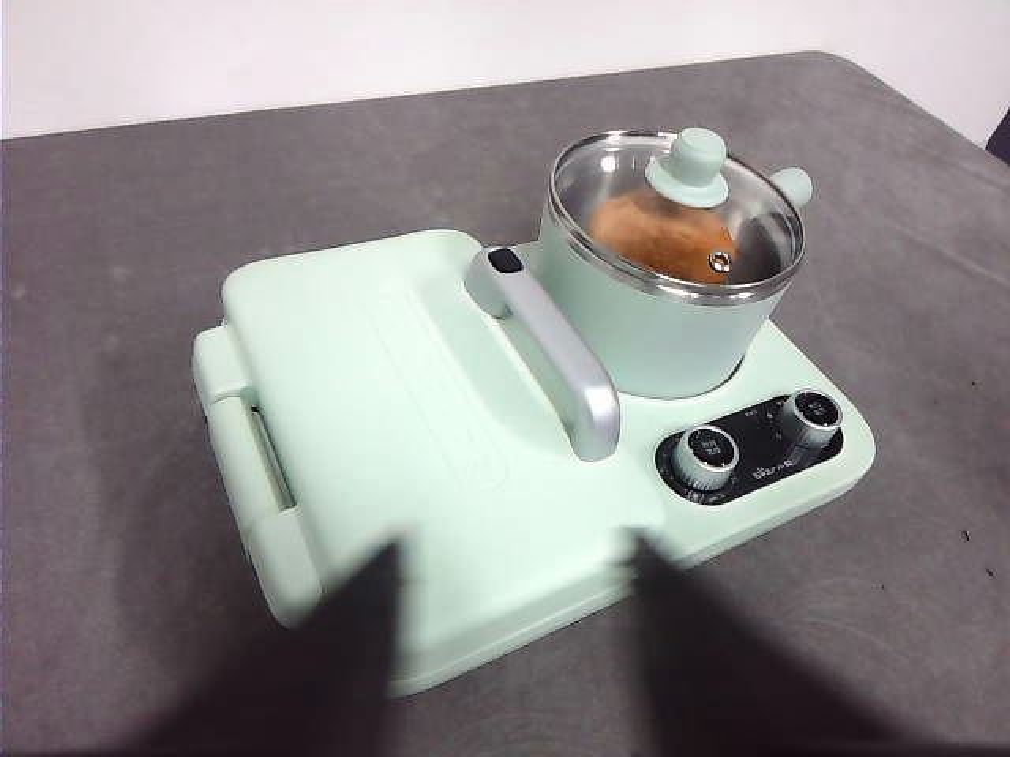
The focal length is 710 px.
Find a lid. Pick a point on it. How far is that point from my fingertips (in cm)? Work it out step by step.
Where the fingertips would meet: at (522, 550), depth ≈ 12.3 cm
Lid: at (660, 208), depth ≈ 42.4 cm
Ahead = object depth − fingertip depth = 42.4 − 12.3 = 30.1 cm
Right of the fingertips ≈ 8.4 cm
Down from the fingertips ≈ -13.0 cm
Distance = √(ahead² + right² + down²) = √(30.1² + 8.4² + (-13.0)²) = 33.8 cm
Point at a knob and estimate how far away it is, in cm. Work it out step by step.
Pixel: (706, 456)
Edge pixels: (690, 487), (719, 429)
Apparent size = √((719 − 690)² + (487 − 429)²) = 65 px
Real size ≈ 3.6 cm
Depth = focal length × real size ÷ apparent size = 710 × 3.6 ÷ 65 = 39.3 cm
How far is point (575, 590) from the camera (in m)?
0.330
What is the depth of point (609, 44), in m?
0.842
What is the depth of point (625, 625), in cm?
40.4
